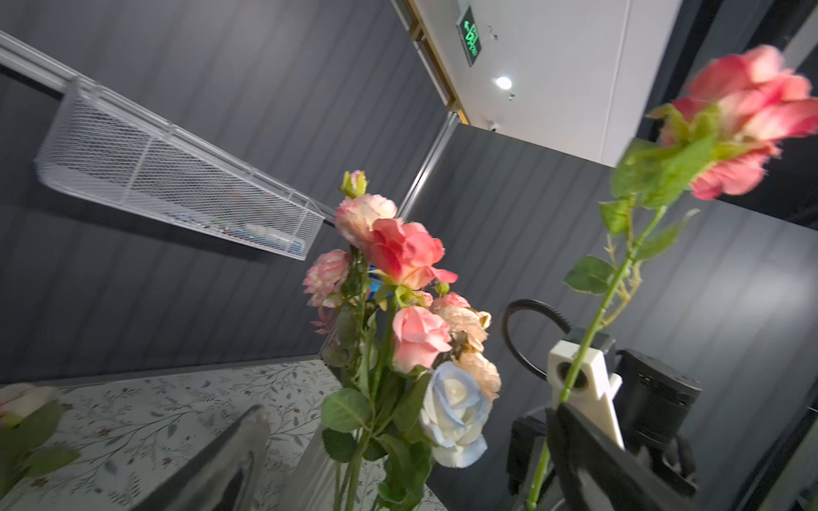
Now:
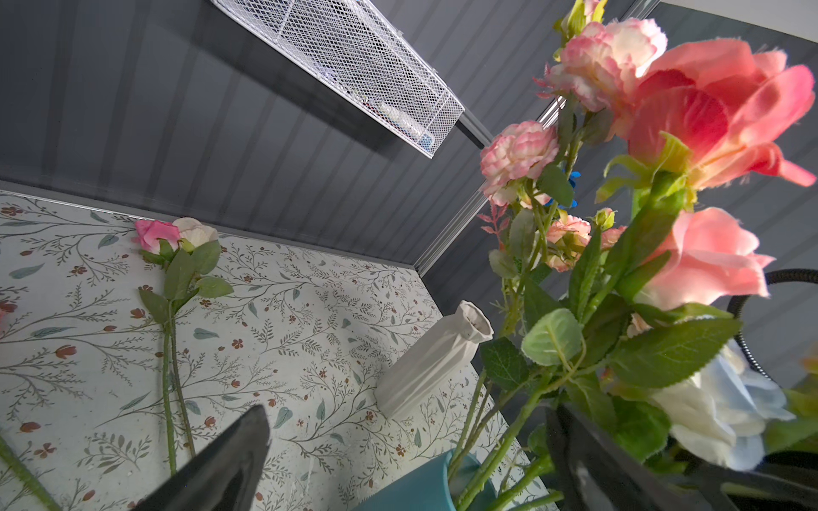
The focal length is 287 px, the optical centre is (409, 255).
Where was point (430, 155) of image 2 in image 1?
[302, 258]
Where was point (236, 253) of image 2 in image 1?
[87, 405]
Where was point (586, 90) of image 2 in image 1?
[350, 237]
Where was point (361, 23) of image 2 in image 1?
[213, 167]
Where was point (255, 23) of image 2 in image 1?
[97, 191]
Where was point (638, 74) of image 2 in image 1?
[370, 229]
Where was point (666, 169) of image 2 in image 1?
[390, 285]
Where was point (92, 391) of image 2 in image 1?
out of view
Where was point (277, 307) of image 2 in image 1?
[147, 453]
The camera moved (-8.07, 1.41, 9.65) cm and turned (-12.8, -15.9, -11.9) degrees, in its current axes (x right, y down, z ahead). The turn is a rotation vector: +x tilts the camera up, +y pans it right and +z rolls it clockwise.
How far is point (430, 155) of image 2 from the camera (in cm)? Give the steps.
Match in image 1: (302, 258)
Lens distortion: small
With the camera's turn undone = (302, 258) rotated by (12.8, 15.9, 11.9) degrees = (392, 181)
Shift in x = 392 - 430 = -38 px
Pixels from centre = 392 - 409 = -17 px
Depth = (focal length · move right - pixels from centre · move ahead) / shift = (287 · (-8.07) - (-17) · 9.65) / (-38) = (-2316.09 - (-164.05)) / (-38) = -2152.04 / (-38) = 56.6 cm
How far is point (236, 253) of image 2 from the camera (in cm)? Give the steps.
Match in image 1: (87, 405)
Lens distortion: small, but non-square pixels can throw off triangulation
Depth ≈ 56.0 cm
